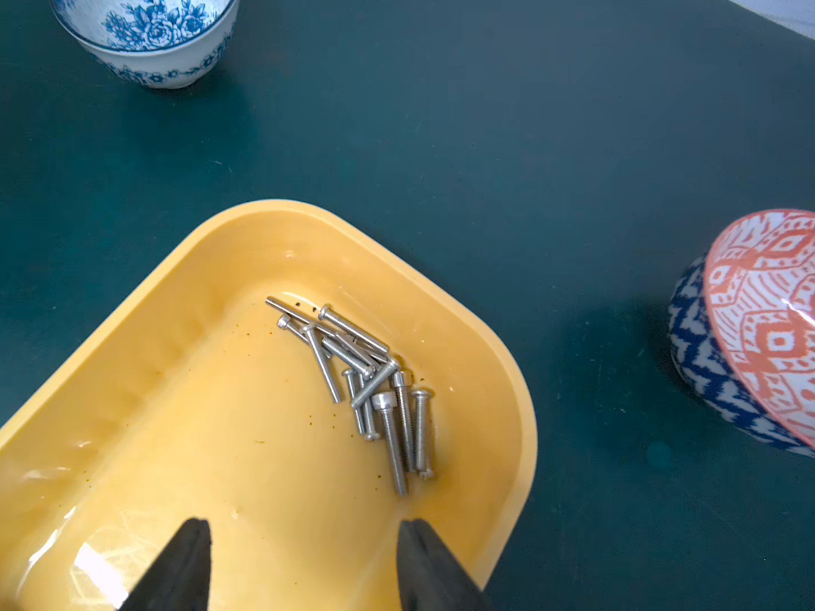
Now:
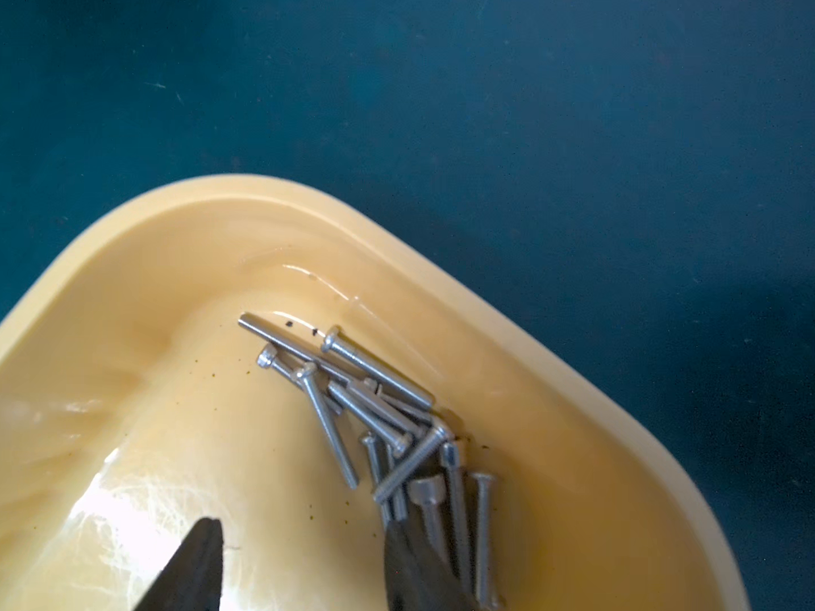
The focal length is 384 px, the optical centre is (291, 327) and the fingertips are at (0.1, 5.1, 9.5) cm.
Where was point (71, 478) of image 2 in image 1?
[153, 395]
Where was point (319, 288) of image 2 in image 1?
[318, 279]
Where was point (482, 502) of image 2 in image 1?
[420, 407]
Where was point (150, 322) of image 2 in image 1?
[215, 296]
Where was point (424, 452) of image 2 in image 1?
[384, 376]
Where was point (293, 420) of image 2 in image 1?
[300, 362]
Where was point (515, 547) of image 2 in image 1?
[442, 440]
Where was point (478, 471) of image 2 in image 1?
[417, 390]
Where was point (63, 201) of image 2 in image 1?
[153, 228]
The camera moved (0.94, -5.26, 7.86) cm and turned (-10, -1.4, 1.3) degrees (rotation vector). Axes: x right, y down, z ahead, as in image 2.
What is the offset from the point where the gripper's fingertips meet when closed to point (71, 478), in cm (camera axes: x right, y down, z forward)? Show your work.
In image 1: (153, 395)
Lens distortion: small
Without the rotation = (153, 395) rotated by (10, 1.4, -1.3) degrees = (166, 330)
Parallax in y = 330 - 478 = -148 px
Pixels from centre = 330 - 327 = 3 px
Depth = (focal length · move down - pixels from centre · move ahead) / parallax = (384 · (-5.26) - 3 · 7.86) / (-148) = (-2019.84 - 23.58) / (-148) = -2043.42 / (-148) = 13.8 cm
Right of the camera ≈ -8.0 cm
Down from the camera ≈ 5.1 cm
From the fingertips = (right, down, depth) - fingertips = (-8.0, 5.1, 13.8) - (0.1, 5.1, 9.5) = (-8.1, 0.0, 4.3) cm
Would closing now pinch that exact spot? no
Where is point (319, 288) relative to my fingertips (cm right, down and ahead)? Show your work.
In image 1: (318, 279)
Lens distortion: small
Without the rotation = (318, 279) rotated by (10, 1.4, -1.3) degrees = (327, 208)
Parallax in y = 208 - 288 = -80 px
Pixels from centre = 208 - 327 = -119 px
Depth = (focal length · move down - pixels from centre · move ahead) / parallax = (384 · (-5.26) - (-119) · 7.86) / (-80) = (-2019.84 - (-935.34)) / (-80) = -1084.5 / (-80) = 13.6 cm
Right of the camera = (x - centre x) · depth / focal length = (319 - 291) · 13.6 / 384 = 1.0 cm
Down from the camera = (y - centre y) · depth / focal length = (288 - 327) · 13.6 / 384 = -1.4 cm
From the fingertips = (right, down, depth) - fingertips = (1.0, -1.4, 13.6) - (0.1, 5.1, 9.5) = (0.9, -6.5, 4.1) cm
Would closing now pinch that exact spot? no
